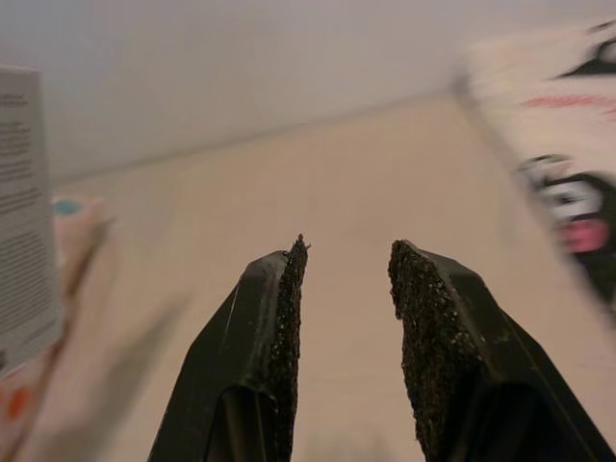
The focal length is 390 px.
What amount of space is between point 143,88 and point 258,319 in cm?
87.2

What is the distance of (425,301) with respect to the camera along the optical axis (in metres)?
0.082

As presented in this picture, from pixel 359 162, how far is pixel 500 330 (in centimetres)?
67.4

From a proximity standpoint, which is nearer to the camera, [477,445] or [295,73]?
[477,445]

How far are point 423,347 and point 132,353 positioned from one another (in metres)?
0.502

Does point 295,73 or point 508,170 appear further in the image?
point 295,73

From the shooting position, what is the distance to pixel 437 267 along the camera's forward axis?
0.079 meters

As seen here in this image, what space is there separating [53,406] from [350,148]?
23.73 inches

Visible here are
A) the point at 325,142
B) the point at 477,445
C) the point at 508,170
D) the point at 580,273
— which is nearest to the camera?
the point at 477,445

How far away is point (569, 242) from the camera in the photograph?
438mm

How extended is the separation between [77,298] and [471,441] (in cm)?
65.8

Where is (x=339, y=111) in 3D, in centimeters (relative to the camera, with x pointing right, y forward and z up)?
(6.9, 85.0, 25.4)

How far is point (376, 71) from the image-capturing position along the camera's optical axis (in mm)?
811

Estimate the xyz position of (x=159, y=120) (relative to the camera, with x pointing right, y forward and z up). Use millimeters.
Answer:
(-323, 854, 235)

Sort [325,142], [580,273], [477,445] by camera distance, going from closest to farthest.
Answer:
1. [477,445]
2. [580,273]
3. [325,142]

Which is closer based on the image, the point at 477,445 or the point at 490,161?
the point at 477,445

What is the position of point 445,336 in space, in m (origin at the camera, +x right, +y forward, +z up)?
(0.024, 0.069, -0.019)

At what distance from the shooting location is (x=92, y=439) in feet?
1.395

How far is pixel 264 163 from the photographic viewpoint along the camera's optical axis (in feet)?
2.562

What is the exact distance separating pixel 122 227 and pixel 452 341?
0.759m

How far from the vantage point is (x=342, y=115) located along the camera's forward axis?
84.3 cm

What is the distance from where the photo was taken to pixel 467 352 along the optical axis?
6.2 centimetres

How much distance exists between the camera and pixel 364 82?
2.696ft
